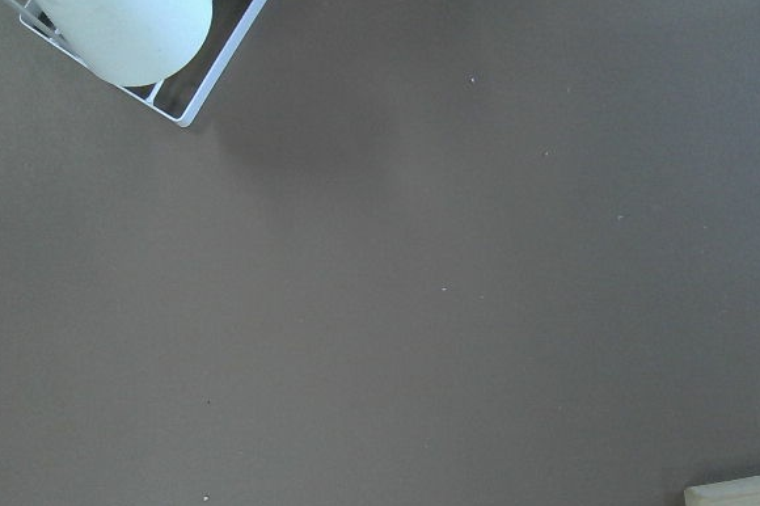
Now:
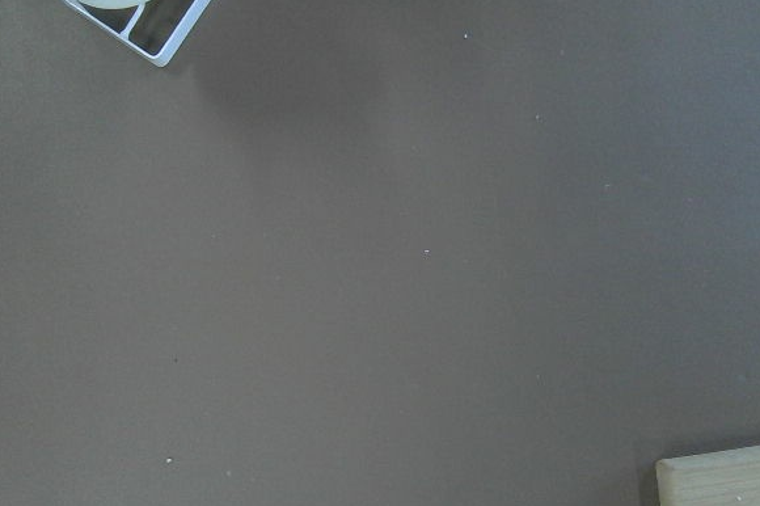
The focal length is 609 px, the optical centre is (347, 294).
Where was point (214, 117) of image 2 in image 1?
[236, 171]
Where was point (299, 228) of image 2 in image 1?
[320, 273]
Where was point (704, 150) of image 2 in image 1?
[716, 177]
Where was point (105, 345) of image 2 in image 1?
[143, 391]
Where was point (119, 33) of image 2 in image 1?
[145, 99]
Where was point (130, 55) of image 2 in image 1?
[155, 119]
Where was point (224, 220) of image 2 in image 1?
[249, 268]
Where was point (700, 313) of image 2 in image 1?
[721, 339]
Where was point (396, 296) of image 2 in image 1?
[416, 334]
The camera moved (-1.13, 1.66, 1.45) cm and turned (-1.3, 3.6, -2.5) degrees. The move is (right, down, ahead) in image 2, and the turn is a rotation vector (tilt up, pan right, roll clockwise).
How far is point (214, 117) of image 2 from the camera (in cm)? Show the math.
Same point in image 1: (236, 171)
Lens distortion: small
Corrected for the turn = (236, 171) rotated by (1.3, -3.6, 2.5) degrees = (201, 149)
Parallax in y = 149 - 117 = 32 px
Pixels from centre = 149 - 294 = -145 px
Depth = (focal length * move down - pixels from centre * move ahead) / parallax = (609 * 1.66 - (-145) * 1.45) / 32 = (1010.94 - (-210.25)) / 32 = 1221.19 / 32 = 38.2 cm
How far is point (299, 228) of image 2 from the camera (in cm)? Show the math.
Same point in image 1: (320, 273)
Lens distortion: small
Corrected for the turn = (320, 273) rotated by (1.3, -3.6, 2.5) degrees = (283, 257)
Parallax in y = 257 - 228 = 29 px
Pixels from centre = 257 - 294 = -37 px
Depth = (focal length * move down - pixels from centre * move ahead) / parallax = (609 * 1.66 - (-37) * 1.45) / 29 = (1010.94 - (-53.65)) / 29 = 1064.59 / 29 = 36.7 cm
